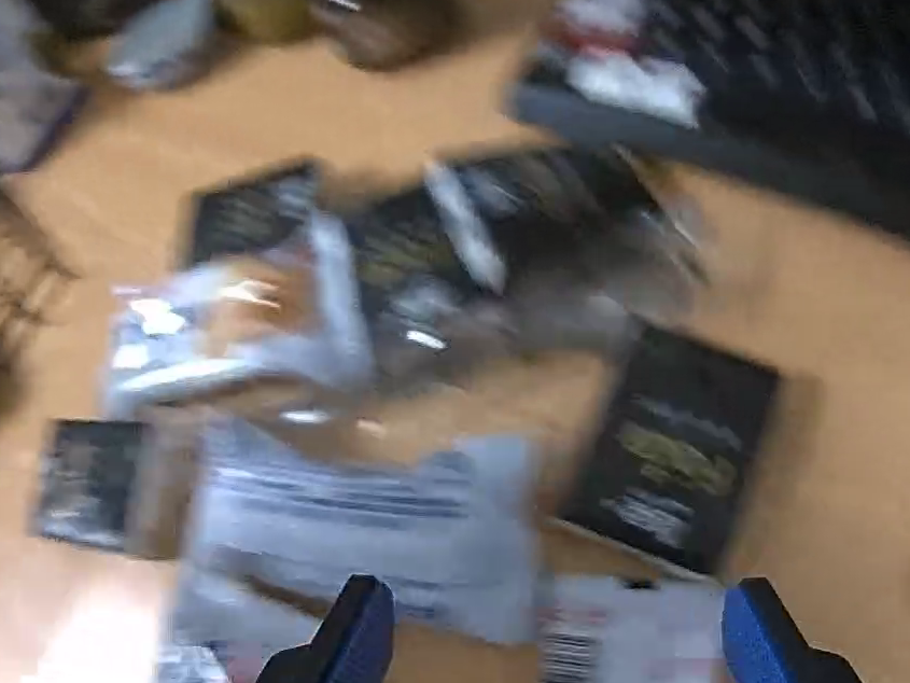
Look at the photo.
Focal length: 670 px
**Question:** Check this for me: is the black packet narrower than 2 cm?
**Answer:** No.

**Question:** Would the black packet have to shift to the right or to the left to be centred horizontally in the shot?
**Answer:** Left.

